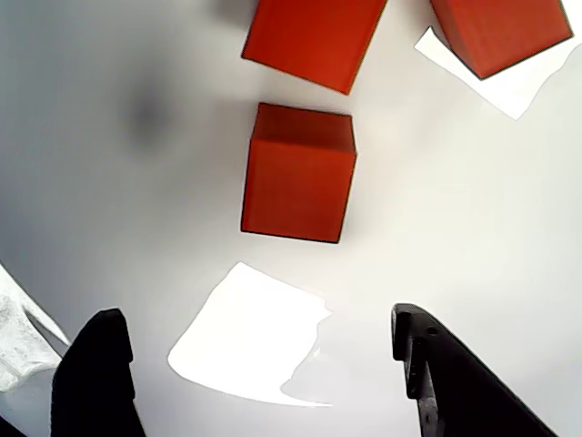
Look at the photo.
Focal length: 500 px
Judge whether the spot at (x=255, y=189) lies more than 24 cm away from the camera. Yes or no?
=> No.
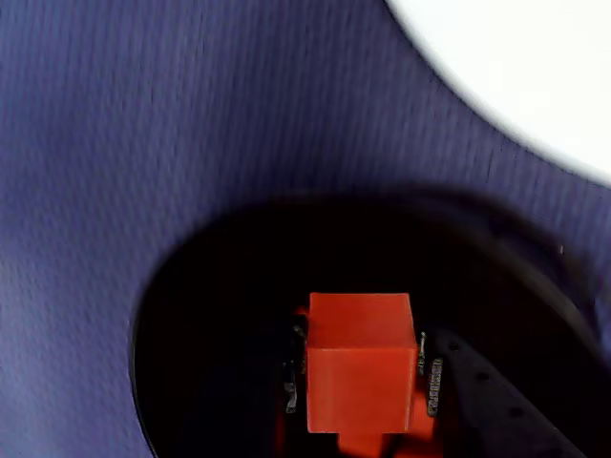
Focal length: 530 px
Judge whether the spot at (x=255, y=162) lies more than 17 cm away from the camera. Yes or no?
=> Yes.
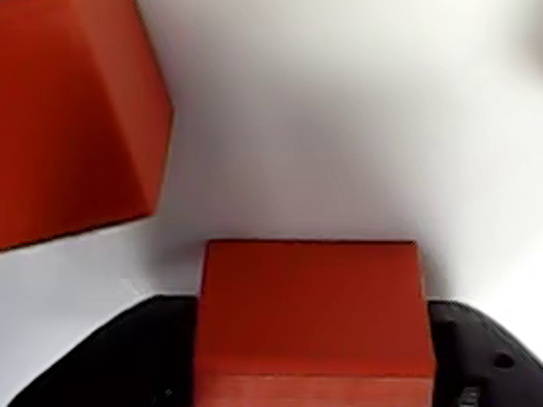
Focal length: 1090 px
Judge whether the spot at (x=360, y=340) lies more than 20 cm away from the camera. Yes or no?
=> No.
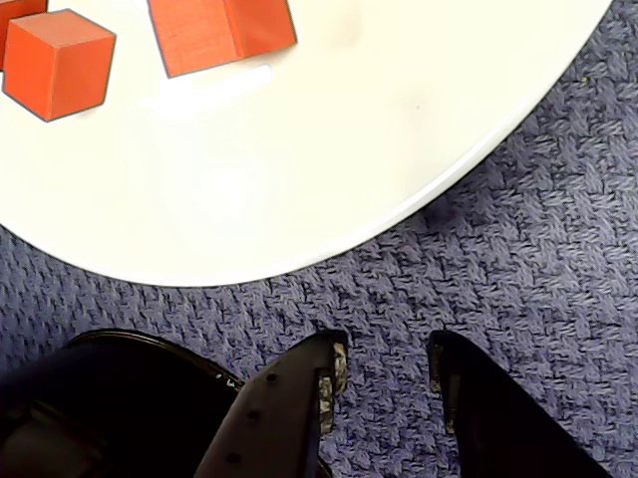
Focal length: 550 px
Judge whether the spot at (x=468, y=220) lies more than 20 cm away from the camera. Yes or no?
=> No.
